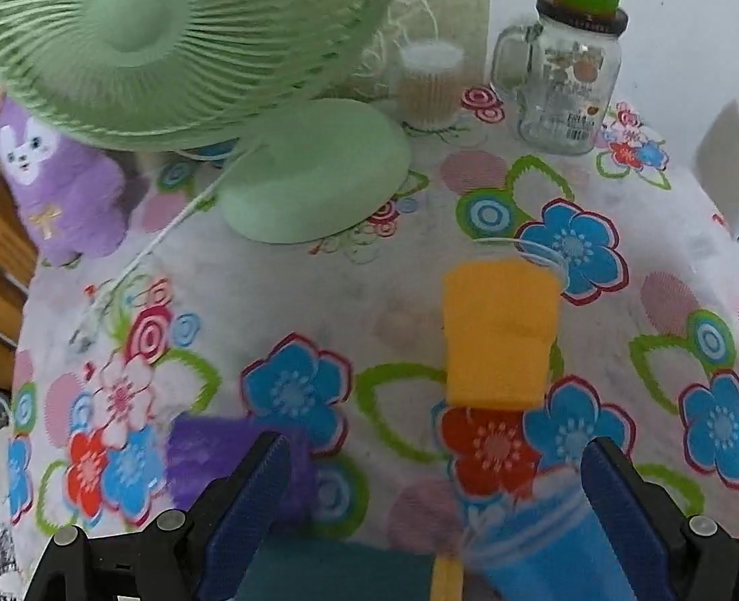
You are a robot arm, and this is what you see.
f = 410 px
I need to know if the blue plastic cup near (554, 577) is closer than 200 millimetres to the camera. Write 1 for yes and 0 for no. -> 1
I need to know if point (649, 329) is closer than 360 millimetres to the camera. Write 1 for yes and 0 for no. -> 1
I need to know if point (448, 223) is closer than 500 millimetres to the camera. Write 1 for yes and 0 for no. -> 1
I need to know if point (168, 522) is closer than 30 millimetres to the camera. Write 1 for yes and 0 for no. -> 0
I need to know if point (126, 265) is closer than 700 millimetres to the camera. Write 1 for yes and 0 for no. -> 1
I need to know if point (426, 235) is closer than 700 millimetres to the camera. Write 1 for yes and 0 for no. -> 1
